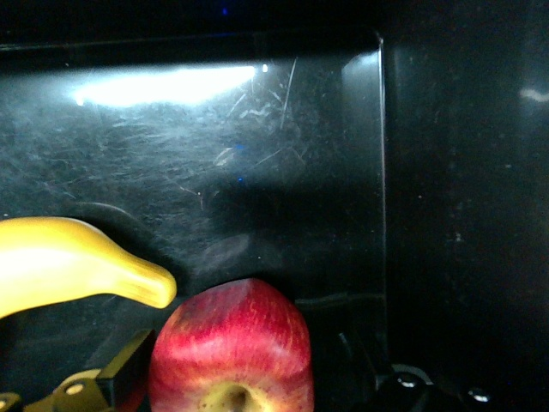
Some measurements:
Estimate depth: the red apple at (232,344). In millimetres, please. A rough figure will do. Digits only. 120
Estimate depth: the box floor at (258,172). In millimetres, please. A rough figure will do. Digits only. 166
Estimate depth: the spot at (227,251). In millimetres, please. A rough figure will do. Digits only. 173
Estimate depth: the spot at (485,104). In millimetres, please. A rough figure will do. Digits only. 102
